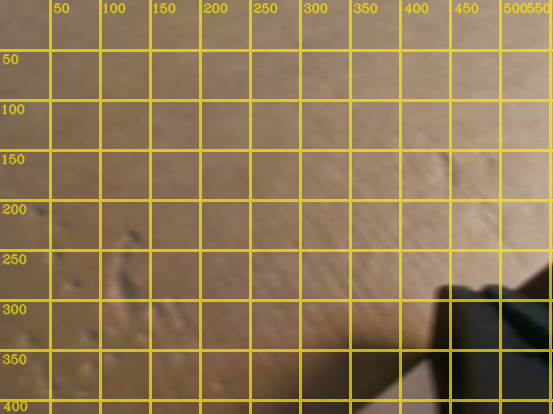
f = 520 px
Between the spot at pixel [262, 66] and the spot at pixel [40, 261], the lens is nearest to the spot at pixel [40, 261].
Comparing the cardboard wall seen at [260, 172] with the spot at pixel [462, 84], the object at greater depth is the spot at pixel [462, 84].
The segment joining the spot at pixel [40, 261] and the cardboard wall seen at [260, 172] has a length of 5.6 centimeters.
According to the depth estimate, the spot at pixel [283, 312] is 12.1 centimeters from the camera.
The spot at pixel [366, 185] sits 14.3 centimeters from the camera.
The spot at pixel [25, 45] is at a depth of 14.2 centimeters.
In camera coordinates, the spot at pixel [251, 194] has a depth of 13.4 centimeters.
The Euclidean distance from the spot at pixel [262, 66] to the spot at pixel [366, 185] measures 4.7 centimeters.
